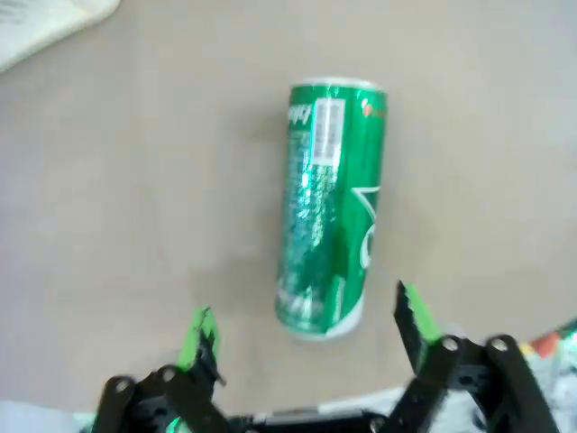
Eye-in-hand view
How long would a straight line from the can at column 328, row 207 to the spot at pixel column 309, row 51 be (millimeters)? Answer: 101 mm
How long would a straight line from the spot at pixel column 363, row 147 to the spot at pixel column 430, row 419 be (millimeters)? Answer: 118 mm
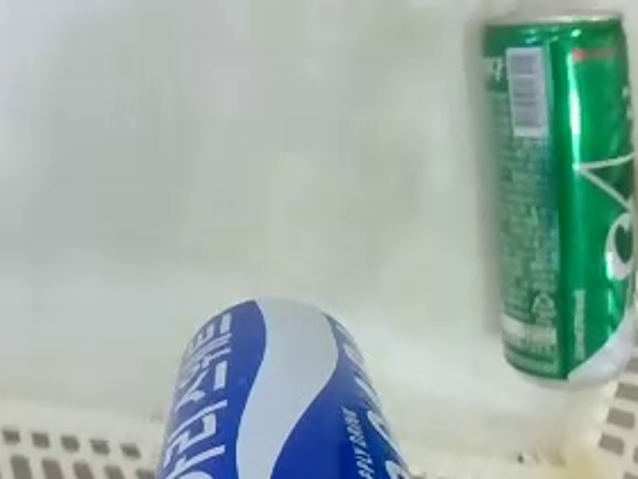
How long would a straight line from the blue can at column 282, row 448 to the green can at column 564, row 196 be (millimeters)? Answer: 178 mm
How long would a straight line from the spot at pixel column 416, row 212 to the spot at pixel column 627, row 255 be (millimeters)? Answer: 82 mm
